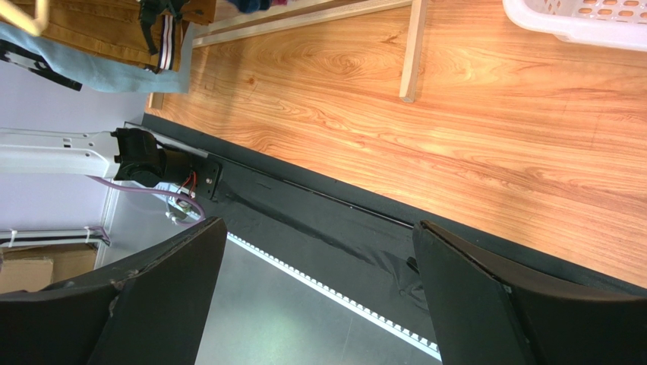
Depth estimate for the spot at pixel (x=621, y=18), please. 304 millimeters
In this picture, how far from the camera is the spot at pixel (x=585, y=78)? 322 millimeters
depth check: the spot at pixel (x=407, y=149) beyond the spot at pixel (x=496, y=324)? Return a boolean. True
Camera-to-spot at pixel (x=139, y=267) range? 82 millimeters
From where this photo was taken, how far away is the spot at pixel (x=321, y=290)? 466 millimeters
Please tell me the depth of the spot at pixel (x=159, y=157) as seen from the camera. 600 millimeters
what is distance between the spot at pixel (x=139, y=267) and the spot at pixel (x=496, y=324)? 87 millimeters
